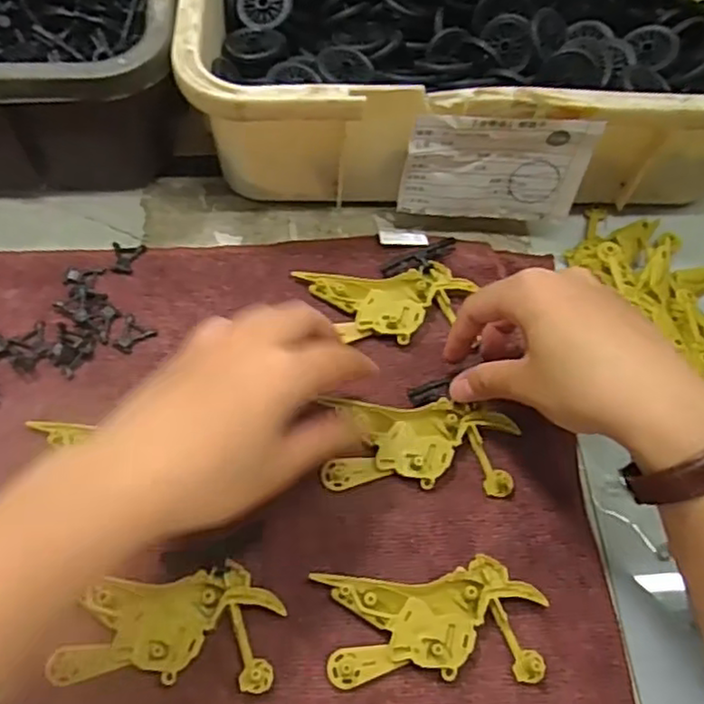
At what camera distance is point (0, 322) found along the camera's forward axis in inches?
14.77

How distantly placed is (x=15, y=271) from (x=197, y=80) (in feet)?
0.50

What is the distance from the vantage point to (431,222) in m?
0.43

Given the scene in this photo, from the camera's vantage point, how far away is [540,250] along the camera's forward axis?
43.5cm

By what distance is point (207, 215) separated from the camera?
42.7cm

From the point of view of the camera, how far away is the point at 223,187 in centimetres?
43.7

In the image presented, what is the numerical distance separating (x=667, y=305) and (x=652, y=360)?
0.14 meters

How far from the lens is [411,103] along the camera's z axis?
358 millimetres

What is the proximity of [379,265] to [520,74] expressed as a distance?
15.7cm

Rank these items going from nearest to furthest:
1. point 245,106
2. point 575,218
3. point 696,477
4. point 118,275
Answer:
1. point 696,477
2. point 245,106
3. point 118,275
4. point 575,218

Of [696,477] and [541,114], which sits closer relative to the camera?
[696,477]

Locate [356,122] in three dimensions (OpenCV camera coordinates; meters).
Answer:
(0.002, -0.120, 0.359)

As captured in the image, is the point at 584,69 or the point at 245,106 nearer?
the point at 245,106

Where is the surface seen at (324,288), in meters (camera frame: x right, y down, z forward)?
(-0.016, -0.037, 0.393)

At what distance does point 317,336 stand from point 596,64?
26.2 cm

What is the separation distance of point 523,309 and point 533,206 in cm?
13.8

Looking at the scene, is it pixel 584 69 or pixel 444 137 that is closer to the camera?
pixel 444 137

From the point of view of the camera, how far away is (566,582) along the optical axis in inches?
13.12

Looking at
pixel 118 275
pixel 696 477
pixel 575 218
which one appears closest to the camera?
pixel 696 477

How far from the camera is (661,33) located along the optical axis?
43.2cm

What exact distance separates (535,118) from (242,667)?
305mm

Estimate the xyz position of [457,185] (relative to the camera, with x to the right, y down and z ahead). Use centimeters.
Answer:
(6.2, -9.7, 40.1)

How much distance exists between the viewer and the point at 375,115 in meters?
0.36
